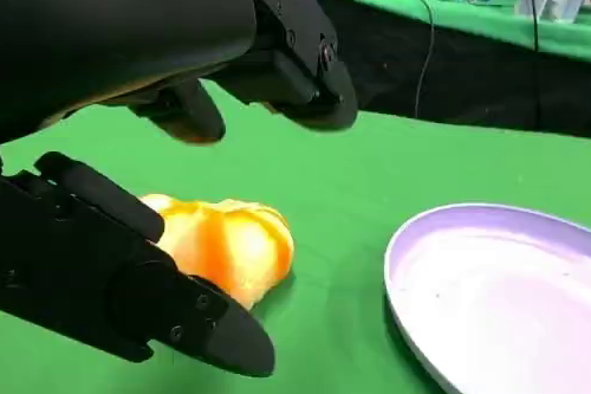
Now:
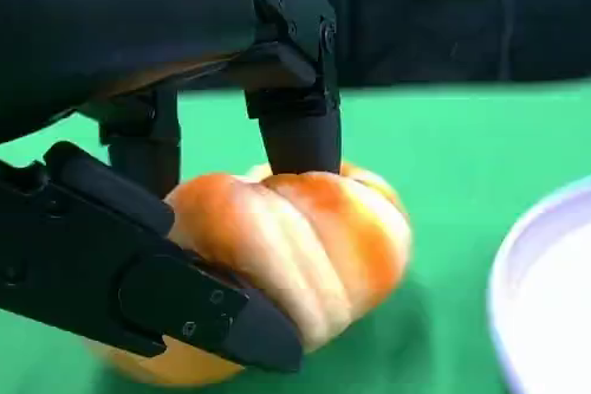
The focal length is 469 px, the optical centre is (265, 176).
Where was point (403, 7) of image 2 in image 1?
[353, 21]
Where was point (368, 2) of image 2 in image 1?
[325, 11]
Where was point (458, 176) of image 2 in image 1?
[373, 188]
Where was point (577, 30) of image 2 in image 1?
[480, 69]
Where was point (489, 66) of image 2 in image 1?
[411, 84]
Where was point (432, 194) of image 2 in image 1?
[356, 199]
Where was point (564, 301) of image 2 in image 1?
[416, 274]
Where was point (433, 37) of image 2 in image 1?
[372, 51]
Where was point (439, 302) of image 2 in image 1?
[353, 268]
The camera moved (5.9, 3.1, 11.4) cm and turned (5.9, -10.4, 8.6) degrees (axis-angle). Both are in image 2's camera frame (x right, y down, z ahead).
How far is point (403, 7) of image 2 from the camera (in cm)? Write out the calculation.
In image 1: (353, 21)
Lens distortion: small
Without the rotation = (353, 21) rotated by (-5.9, 10.4, -8.6) degrees = (419, 49)
Parallax in y = 49 - 7 = 42 px
Pixels from centre = 49 - 176 = -127 px
Depth = (focal length * move down - pixels from centre * move ahead) / parallax = (469 * 3.1 - (-127) * 11.4) / 42 = (1453.9 - (-1447.8)) / 42 = 2901.7 / 42 = 69.1 cm
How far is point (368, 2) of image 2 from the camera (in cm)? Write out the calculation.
In image 1: (325, 11)
Lens distortion: small
Without the rotation = (325, 11) rotated by (-5.9, 10.4, -8.6) degrees = (389, 45)
Parallax in y = 45 - 2 = 43 px
Pixels from centre = 45 - 176 = -131 px
Depth = (focal length * move down - pixels from centre * move ahead) / parallax = (469 * 3.1 - (-131) * 11.4) / 43 = (1453.9 - (-1493.4)) / 43 = 2947.3 / 43 = 68.5 cm
